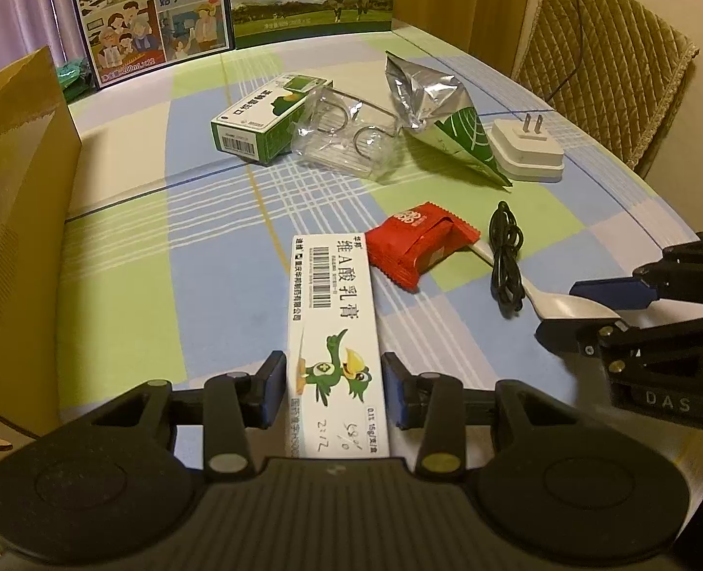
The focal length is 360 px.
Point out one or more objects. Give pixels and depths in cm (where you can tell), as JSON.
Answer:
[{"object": "chair", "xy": [606, 57], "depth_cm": 53.5}, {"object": "brown paper bag", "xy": [1, 213]}, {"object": "silver-green foil pouch", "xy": [441, 115], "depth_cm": 25.1}, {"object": "green-and-white box", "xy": [260, 120], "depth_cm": 26.0}, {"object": "white plug adapter", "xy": [528, 152], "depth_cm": 25.7}, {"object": "long white ointment box", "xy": [332, 310], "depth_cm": 16.3}]

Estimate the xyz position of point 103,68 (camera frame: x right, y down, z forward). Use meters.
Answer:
(-0.362, -0.315, 0.371)

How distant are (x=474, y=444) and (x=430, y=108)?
0.25 meters

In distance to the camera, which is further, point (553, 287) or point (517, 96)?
point (517, 96)

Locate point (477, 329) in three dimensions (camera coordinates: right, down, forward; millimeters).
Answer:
(69, 24, 191)

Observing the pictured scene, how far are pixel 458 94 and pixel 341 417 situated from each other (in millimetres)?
268

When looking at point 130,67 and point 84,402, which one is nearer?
point 84,402

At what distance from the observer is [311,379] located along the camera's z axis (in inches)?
5.57

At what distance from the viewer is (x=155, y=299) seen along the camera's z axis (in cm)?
19.7

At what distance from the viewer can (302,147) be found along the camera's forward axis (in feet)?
0.87

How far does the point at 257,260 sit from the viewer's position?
0.22 m

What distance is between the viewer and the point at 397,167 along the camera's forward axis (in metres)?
0.28

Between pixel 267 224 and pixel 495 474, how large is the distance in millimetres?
211

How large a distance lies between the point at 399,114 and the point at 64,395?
12.97 inches

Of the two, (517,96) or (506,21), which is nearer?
(517,96)

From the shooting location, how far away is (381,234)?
206 millimetres

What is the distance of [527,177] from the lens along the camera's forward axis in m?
0.27

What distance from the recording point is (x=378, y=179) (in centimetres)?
26.7
